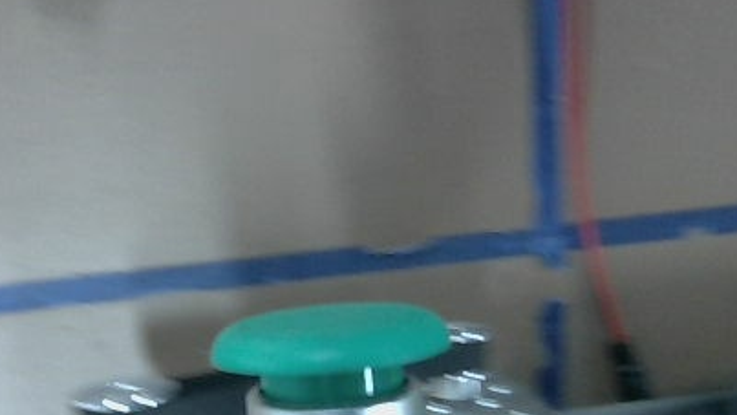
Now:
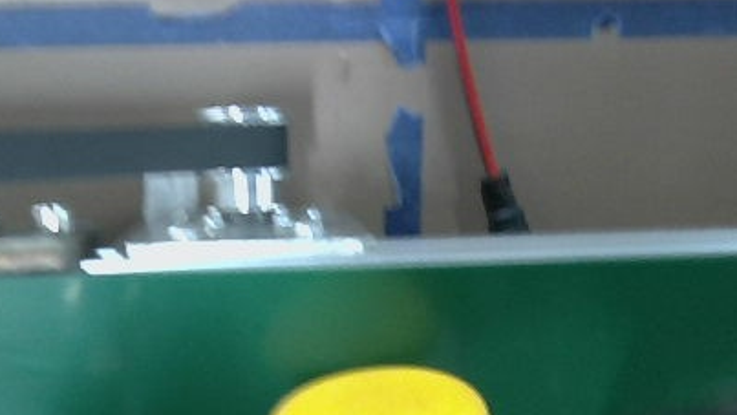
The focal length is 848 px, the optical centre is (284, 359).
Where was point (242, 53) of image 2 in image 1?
[432, 272]
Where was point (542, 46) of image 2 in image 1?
[651, 247]
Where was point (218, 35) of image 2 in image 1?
[414, 261]
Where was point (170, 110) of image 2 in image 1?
hidden
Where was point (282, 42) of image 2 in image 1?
[461, 262]
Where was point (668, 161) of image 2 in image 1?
out of view
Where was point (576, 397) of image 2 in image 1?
out of view
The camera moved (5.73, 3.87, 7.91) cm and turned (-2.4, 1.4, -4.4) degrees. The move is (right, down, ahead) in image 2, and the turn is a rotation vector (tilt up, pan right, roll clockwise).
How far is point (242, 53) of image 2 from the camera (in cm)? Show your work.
In image 1: (432, 272)
Lens distortion: small
Without the rotation = (432, 272) rotated by (2.4, -1.4, 4.4) degrees = (419, 247)
Shift in y = 247 − 53 = 194 px
Pixels from centre = 247 − 359 = -112 px
Depth = (focal length × move down − pixels from centre × move ahead) / shift = (848 × 3.87 − (-112) × 7.91) / 194 = (3281.76 − (-885.92)) / 194 = 4167.68 / 194 = 21.5 cm
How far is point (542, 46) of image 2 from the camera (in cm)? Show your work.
In image 1: (651, 247)
Lens distortion: small
Without the rotation = (651, 247) rotated by (2.4, -1.4, 4.4) degrees = (637, 240)
Shift in y = 240 − 46 = 194 px
Pixels from centre = 240 − 359 = -119 px
Depth = (focal length × move down − pixels from centre × move ahead) / shift = (848 × 3.87 − (-119) × 7.91) / 194 = (3281.76 − (-941.29)) / 194 = 4223.05 / 194 = 21.8 cm
